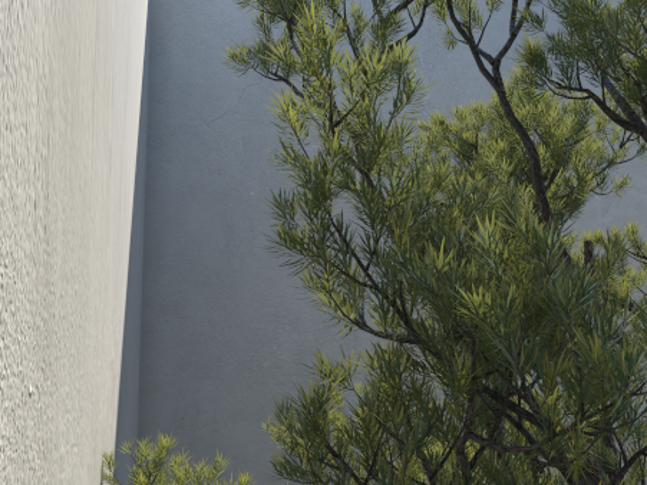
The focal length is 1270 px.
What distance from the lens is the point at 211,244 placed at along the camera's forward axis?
16.0ft

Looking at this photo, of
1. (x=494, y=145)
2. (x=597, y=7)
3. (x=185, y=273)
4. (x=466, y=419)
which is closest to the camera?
(x=466, y=419)

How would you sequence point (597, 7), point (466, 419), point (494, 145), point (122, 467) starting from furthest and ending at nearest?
point (122, 467)
point (494, 145)
point (597, 7)
point (466, 419)

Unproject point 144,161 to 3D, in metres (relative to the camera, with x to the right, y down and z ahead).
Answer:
(-0.61, -0.27, 4.55)

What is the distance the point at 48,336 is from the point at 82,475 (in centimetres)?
56

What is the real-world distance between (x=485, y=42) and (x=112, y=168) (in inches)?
120

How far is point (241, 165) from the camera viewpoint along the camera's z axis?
4.92 metres

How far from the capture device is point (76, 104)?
1.42m

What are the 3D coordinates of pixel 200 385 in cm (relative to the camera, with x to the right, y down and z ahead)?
(-47, 54, 484)

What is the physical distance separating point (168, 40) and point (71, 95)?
3.64 meters

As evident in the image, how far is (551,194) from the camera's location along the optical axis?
6.86ft

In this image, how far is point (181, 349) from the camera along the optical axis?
4841mm

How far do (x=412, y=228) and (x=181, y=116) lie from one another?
3.93 metres

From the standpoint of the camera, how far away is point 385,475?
1.10 metres

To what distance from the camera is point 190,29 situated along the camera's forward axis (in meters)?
4.94

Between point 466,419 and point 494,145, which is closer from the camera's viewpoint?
point 466,419

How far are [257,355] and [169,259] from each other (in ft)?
1.58

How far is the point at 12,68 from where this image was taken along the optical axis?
0.87m

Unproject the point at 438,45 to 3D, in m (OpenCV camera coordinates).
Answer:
(0.45, -0.76, 5.04)

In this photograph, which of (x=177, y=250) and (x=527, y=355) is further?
(x=177, y=250)

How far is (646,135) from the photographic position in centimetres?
159

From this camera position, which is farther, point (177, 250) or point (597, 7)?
point (177, 250)

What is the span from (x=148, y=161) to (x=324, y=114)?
3732 millimetres
